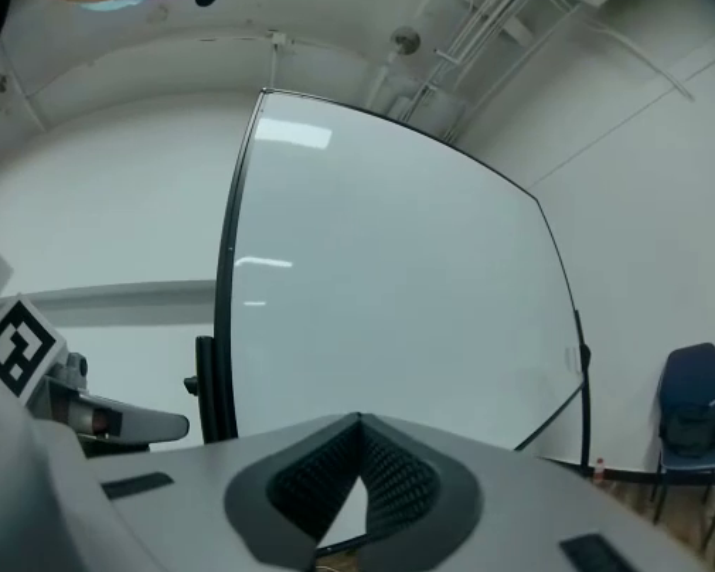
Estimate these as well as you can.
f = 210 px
Work out how far the point at column 480, row 438 is from the camera's viewpoint. Give it in mm. Digits only.
Answer:
338
distance camera the point at column 200, row 433
Give it in mm. Digits only.
Answer:
649
Need the closer of the point at column 497, row 421 and the point at column 448, row 128 to the camera.
Answer:
point at column 497, row 421
Is the point at column 545, row 181 nearer the camera than the point at column 538, row 399 is? Yes or no?
Answer:
no
In this picture, how far from the camera is the point at column 460, row 119, in mm? Digits only.
Answer:
1665
